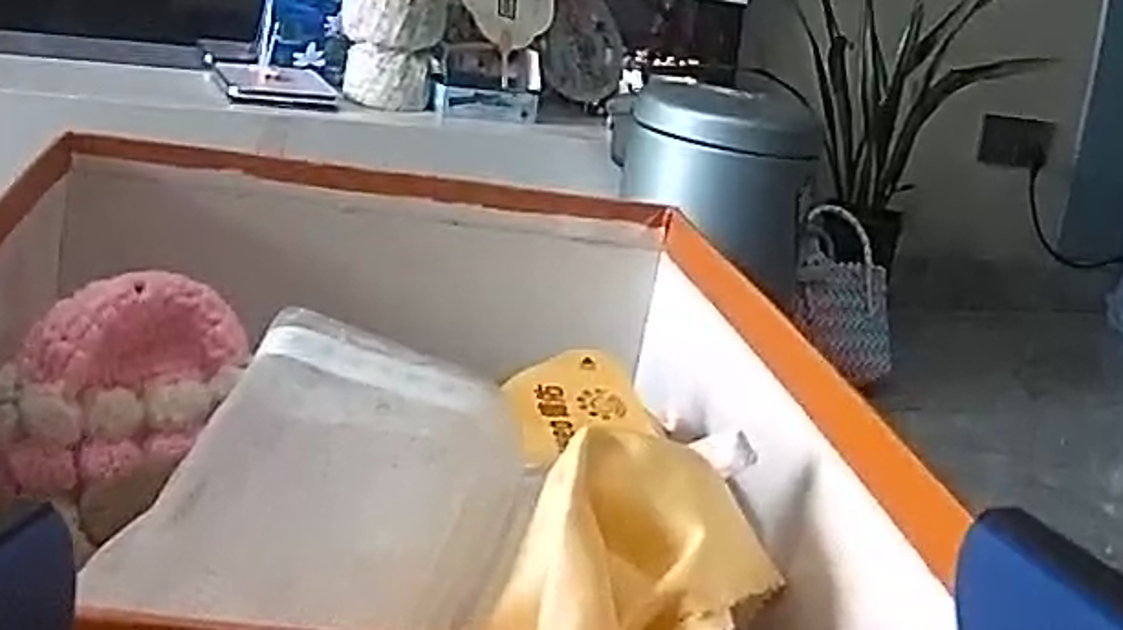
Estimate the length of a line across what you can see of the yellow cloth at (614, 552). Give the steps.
Actual size: about 5.0 cm
Edge pixels: (531, 517), (744, 607)
Size in the image = sqrt((744 - 531)^2 + (607 - 517)^2) = 231 px
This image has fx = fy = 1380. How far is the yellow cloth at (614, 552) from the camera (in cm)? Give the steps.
Distance from the camera = focal length * actual size / size in the image = 1380 * 5.0 / 231 = 29.9 cm
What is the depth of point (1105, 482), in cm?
170.3
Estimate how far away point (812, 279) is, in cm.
185.5
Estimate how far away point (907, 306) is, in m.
2.324
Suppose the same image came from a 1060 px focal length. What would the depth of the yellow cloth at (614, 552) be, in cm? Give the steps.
Distance from the camera = focal length * actual size / size in the image = 1060 * 5.0 / 231 = 22.9 cm
